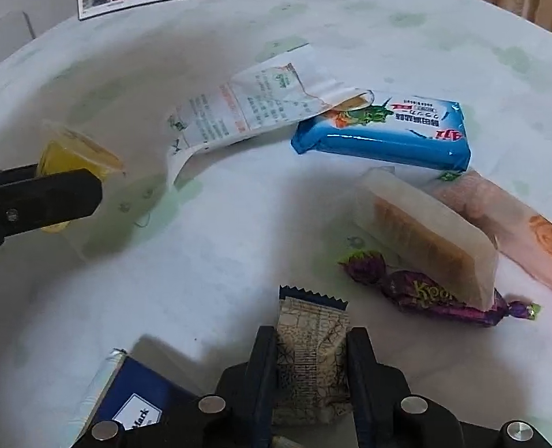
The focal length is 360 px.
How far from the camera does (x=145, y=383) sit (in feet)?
0.357

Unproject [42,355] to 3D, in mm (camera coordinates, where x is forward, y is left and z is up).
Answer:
(130, 110, -58)

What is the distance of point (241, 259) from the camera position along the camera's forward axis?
0.502ft

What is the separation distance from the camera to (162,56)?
0.306m

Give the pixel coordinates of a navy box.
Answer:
(135, 418)

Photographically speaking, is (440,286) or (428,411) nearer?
(428,411)

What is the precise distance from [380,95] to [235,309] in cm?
14.1

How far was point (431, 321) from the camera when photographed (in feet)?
0.414

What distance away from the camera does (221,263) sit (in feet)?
0.500

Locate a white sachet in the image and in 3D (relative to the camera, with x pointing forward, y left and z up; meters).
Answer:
(245, 107), at (0.184, 0.017, 0.063)

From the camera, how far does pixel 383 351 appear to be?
4.78 inches

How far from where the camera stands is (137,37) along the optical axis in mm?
360

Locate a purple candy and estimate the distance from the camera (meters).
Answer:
(424, 297), 0.124 meters

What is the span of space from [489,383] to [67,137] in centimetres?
20.0

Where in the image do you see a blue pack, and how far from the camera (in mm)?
(383,130), 174 mm

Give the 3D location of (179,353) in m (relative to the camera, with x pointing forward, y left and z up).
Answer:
(0.128, 0.038, -0.050)

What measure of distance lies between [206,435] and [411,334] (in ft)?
0.287

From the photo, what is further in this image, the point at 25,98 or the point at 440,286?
the point at 25,98

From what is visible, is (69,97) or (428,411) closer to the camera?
(428,411)

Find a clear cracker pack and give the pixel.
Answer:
[424,234]

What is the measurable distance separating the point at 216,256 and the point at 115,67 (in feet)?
0.883

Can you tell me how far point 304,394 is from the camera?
0.352 feet

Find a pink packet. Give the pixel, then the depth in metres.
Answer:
(539, 245), 0.126 metres
